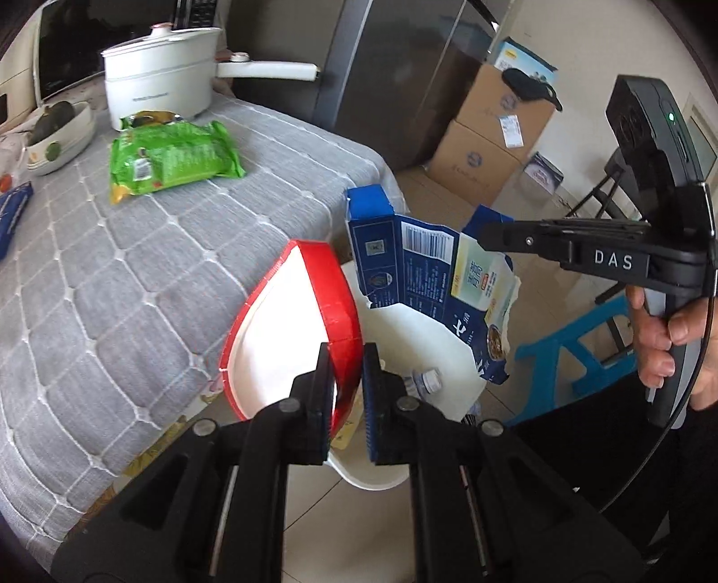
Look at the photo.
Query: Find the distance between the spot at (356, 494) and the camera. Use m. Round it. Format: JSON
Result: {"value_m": 0.39}
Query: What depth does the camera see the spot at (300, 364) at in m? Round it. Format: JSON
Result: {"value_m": 0.16}
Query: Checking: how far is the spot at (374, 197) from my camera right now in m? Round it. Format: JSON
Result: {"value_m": 0.21}
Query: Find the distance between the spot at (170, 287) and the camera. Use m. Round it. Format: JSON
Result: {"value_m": 0.20}
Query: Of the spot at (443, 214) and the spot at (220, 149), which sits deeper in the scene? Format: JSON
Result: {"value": "spot at (443, 214)"}
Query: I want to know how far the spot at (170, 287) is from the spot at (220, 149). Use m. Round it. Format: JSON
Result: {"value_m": 0.20}
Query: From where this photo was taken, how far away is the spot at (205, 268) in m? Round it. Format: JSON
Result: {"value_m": 0.22}
